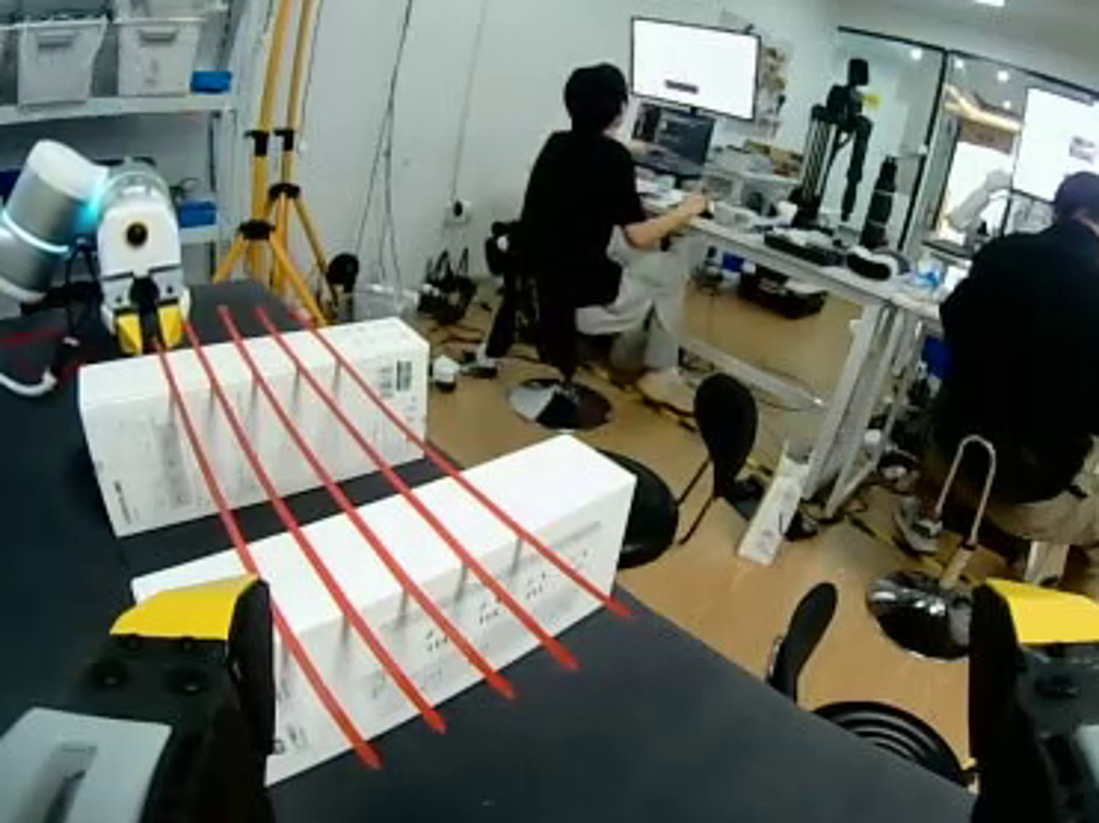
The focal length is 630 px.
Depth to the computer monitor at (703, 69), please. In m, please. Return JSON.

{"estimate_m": 2.376}

